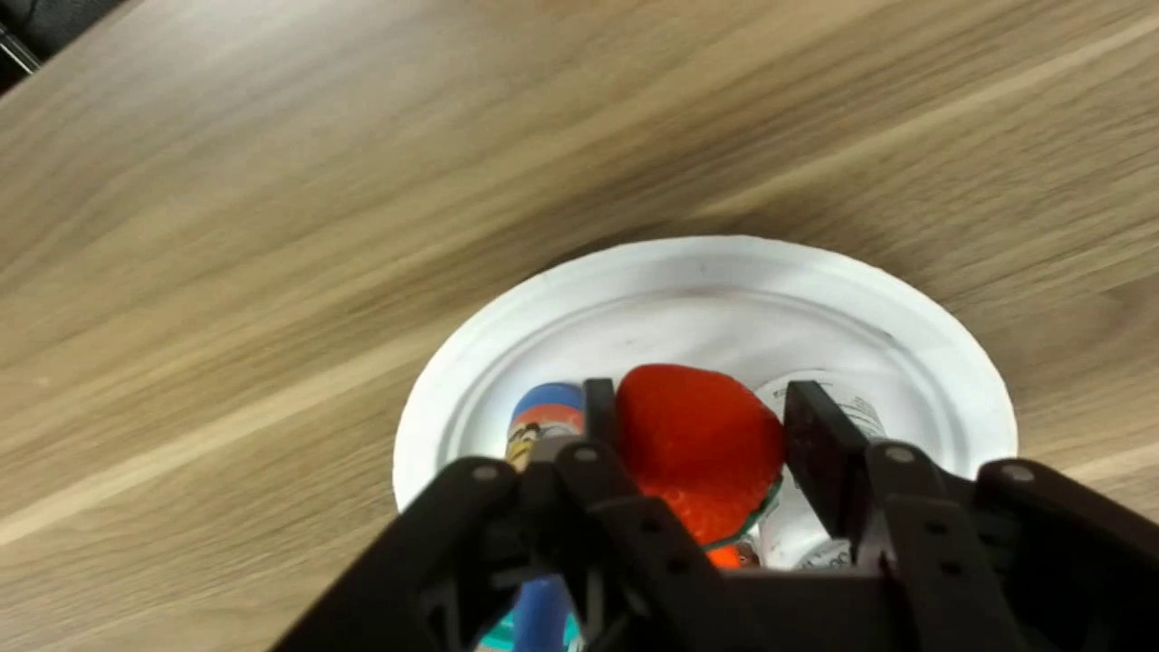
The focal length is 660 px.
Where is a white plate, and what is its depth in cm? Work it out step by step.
Position in the image: (746, 306)
Opposite edges: (416, 381), (981, 347)
Apparent size = sqrt((981 - 416)^2 + (381 - 347)^2) = 566 px
True size ≈ 17.7 cm
Depth = focal length * true size / apparent size = 660 * 17.7 / 566 = 20.6 cm
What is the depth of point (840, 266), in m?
0.189
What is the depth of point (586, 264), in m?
0.193
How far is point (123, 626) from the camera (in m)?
0.338
